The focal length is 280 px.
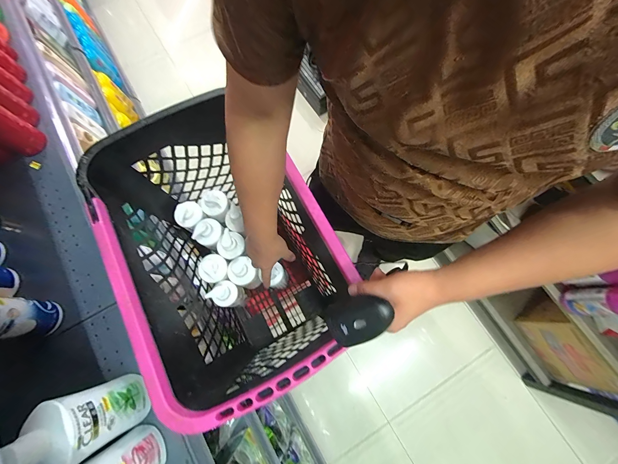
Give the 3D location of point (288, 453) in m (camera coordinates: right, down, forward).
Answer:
(-0.066, 0.714, 0.890)

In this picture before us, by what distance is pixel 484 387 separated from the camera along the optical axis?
65.55 inches

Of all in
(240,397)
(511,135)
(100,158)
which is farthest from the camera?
(100,158)

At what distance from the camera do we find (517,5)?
0.481 ft

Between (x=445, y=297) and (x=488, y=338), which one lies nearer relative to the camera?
(x=445, y=297)

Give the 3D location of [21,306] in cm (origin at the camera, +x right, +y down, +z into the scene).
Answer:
(-50.3, 13.1, 48.3)

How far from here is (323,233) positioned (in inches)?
19.29

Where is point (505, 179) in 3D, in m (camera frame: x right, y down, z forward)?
(0.201, -0.053, 0.282)

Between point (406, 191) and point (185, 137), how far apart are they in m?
0.52

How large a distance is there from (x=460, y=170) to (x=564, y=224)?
157 millimetres

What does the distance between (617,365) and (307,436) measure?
3.431 ft

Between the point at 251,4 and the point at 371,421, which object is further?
the point at 371,421

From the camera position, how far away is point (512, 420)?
149.2 centimetres

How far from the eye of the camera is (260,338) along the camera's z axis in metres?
0.84

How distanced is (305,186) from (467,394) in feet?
5.99

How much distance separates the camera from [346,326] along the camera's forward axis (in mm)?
373

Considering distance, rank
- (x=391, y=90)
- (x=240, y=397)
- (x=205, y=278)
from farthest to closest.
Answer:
(x=205, y=278), (x=240, y=397), (x=391, y=90)

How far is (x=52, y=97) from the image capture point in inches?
30.41

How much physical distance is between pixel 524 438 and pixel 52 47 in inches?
105.36

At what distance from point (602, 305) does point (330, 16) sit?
0.97 metres

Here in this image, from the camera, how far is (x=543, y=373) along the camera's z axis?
3.643 feet

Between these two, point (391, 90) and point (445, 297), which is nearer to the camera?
point (391, 90)

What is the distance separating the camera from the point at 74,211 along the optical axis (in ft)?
2.05
